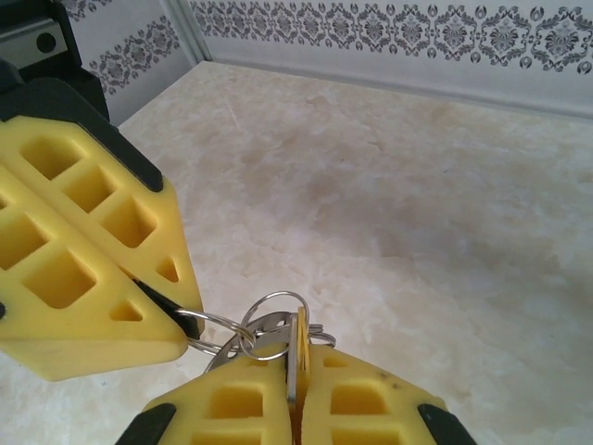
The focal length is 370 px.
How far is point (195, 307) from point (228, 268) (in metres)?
0.332

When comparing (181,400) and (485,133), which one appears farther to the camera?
(485,133)

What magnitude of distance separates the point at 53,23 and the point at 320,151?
0.406 metres

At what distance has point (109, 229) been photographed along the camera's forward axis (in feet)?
0.289

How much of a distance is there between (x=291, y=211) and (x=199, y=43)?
0.575 m

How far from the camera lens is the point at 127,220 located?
0.304 feet

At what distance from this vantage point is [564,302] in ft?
0.978

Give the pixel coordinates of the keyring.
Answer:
(259, 338)

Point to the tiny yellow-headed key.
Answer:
(301, 329)

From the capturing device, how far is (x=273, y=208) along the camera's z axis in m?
0.457

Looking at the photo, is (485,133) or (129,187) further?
(485,133)

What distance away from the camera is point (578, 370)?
0.267 m

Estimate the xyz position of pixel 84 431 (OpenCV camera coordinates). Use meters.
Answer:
(-0.198, 0.192, 0.337)

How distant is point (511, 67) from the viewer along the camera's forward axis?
0.452 m

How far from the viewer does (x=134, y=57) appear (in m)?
0.740

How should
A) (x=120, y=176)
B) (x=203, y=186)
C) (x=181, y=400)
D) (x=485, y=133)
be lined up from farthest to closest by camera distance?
(x=203, y=186)
(x=485, y=133)
(x=120, y=176)
(x=181, y=400)

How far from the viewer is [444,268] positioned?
0.346 metres

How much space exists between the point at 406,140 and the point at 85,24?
0.614 metres

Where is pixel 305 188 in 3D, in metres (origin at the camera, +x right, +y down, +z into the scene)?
(0.011, -0.048, 0.464)
